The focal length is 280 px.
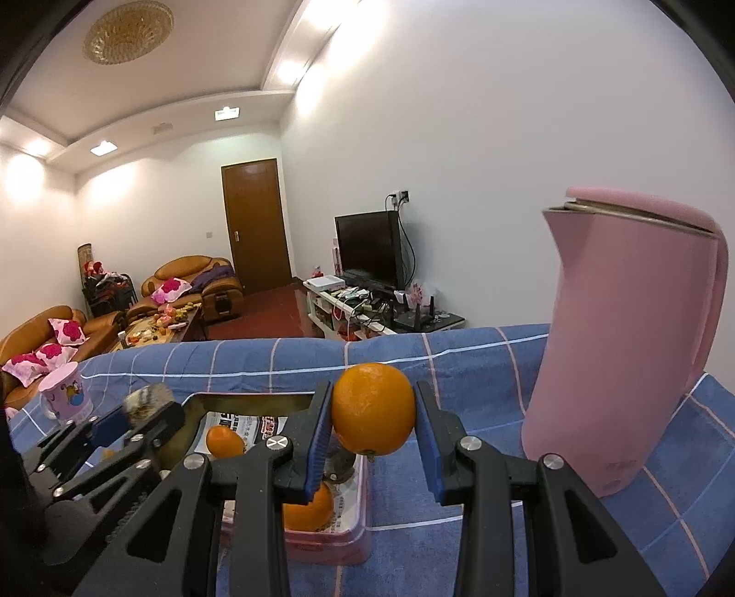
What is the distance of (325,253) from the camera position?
2.959m

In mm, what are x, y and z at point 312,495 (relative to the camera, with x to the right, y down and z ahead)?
(-16, 48, 63)

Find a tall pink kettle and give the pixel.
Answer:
(634,345)

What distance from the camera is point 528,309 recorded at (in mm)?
1024

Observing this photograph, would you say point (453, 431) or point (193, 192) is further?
point (193, 192)

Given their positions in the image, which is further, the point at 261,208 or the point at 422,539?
the point at 261,208

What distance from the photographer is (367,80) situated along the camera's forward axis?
1474 mm

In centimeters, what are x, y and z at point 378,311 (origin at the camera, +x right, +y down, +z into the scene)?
(4.0, -2.4, 148.4)

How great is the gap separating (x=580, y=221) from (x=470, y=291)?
1.235 metres

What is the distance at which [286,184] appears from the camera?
12.495 feet

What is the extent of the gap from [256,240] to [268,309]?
4.409 feet

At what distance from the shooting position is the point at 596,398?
12.8 centimetres

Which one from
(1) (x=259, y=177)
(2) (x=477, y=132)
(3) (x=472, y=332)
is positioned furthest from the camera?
(1) (x=259, y=177)

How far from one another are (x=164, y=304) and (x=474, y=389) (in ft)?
11.121

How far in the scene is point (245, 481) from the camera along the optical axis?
0.187 feet

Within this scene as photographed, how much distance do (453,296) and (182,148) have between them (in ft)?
14.315

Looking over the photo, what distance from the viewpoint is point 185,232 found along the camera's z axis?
11.064 ft

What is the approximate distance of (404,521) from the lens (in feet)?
0.538

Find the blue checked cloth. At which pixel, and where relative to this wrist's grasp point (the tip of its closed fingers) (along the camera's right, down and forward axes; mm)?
[459, 368], offset (90, 17, 149)
